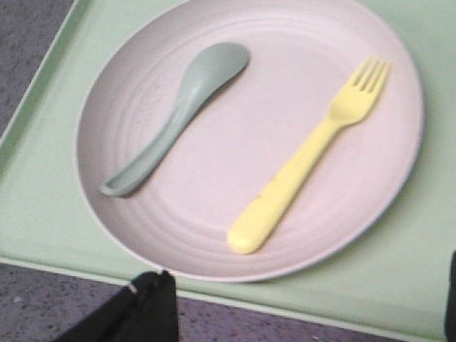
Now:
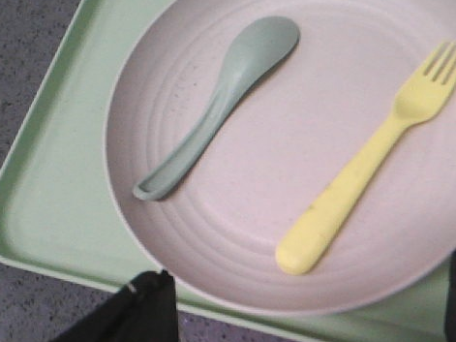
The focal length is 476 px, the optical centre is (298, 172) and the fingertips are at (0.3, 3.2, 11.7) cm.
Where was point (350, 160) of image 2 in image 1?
[292, 156]
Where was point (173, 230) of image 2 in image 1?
[137, 222]
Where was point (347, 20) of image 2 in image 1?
[289, 44]
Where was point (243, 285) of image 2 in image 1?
[197, 263]
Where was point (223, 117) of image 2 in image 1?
[182, 126]
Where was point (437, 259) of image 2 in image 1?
[359, 227]
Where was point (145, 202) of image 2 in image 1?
[112, 199]
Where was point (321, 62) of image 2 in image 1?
[268, 78]
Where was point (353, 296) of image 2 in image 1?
[291, 263]
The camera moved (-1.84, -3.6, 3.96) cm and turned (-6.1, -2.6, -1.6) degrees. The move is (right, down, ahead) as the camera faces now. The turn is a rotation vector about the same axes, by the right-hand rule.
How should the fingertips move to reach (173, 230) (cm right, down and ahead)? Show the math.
Same point in image 1: (137, 222)
Lens distortion: small
With the camera's turn undone = (137, 222) rotated by (6.1, 2.6, 1.6) degrees = (161, 167)
Parallax in y = 167 - 230 = -63 px
Pixels from centre = 167 - 172 = -5 px
Depth = (focal length · move down - pixels from centre · move ahead) / parallax = (476 · (-3.6) - (-5) · 3.96) / (-63) = (-1713.6 - (-19.8)) / (-63) = -1693.8 / (-63) = 26.9 cm
Right of the camera = (x - centre x) · depth / focal length = (173 - 298) · 26.9 / 476 = -7.1 cm
Down from the camera = (y - centre y) · depth / focal length = (230 - 172) · 26.9 / 476 = 3.3 cm
From the fingertips = (right, down, depth) - fingertips = (-7.1, 3.3, 26.9) - (0.3, 3.2, 11.7) = (-7.4, 0.1, 15.2) cm
Would the fingertips close on that exact spot? no
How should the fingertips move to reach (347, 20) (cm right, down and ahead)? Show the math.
Same point in image 1: (289, 44)
Lens distortion: small
With the camera's turn undone = (289, 44) rotated by (6.1, 2.6, 1.6) degrees = (315, -12)
Parallax in x = 315 - 347 = -32 px
Pixels from centre = 315 - 298 = 17 px
Depth = (focal length · move right - pixels from centre · move ahead) / parallax = (476 · (-1.84) - 17 · 3.96) / (-32) = (-875.84 - 67.32) / (-32) = -943.16 / (-32) = 29.5 cm
Right of the camera = (x - centre x) · depth / focal length = (347 - 298) · 29.5 / 476 = 3.0 cm
Down from the camera = (y - centre y) · depth / focal length = (20 - 172) · 29.5 / 476 = -9.4 cm
From the fingertips = (right, down, depth) - fingertips = (3.0, -9.4, 29.5) - (0.3, 3.2, 11.7) = (2.7, -12.6, 17.8) cm
Would the fingertips close on that exact spot? no
